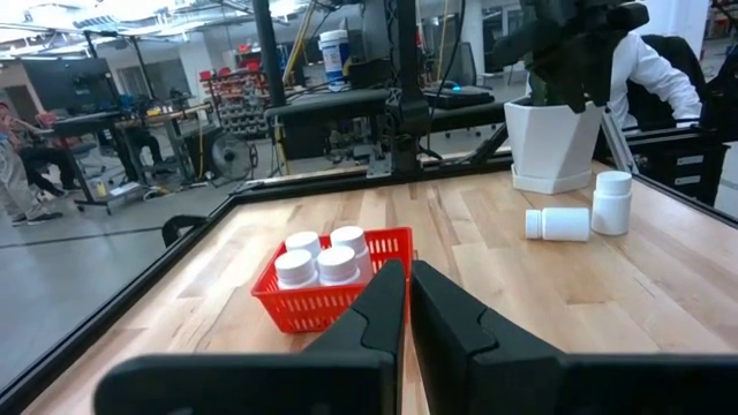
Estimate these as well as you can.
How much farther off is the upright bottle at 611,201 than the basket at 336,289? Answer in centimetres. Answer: 10.9 centimeters.
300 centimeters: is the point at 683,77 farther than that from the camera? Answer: No.
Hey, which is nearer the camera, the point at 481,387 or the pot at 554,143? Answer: The point at 481,387.
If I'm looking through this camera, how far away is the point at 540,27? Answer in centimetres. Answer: 38.3 centimeters.
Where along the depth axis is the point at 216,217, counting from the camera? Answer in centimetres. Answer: 65.3 centimeters.
